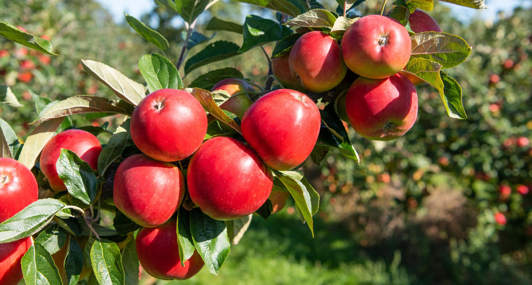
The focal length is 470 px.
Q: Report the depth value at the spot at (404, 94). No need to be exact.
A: The depth is 43 cm.
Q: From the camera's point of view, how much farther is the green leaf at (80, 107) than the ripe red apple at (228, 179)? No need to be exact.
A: Around 7 cm, I think.
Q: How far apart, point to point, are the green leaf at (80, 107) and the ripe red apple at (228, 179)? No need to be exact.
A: 18 cm
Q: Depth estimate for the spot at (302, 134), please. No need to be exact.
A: Estimated at 39 cm.
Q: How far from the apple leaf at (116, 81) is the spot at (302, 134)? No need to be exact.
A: My estimate is 18 cm.
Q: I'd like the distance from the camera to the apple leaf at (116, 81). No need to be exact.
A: Roughly 44 cm.
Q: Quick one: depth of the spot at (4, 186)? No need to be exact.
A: About 39 cm from the camera.
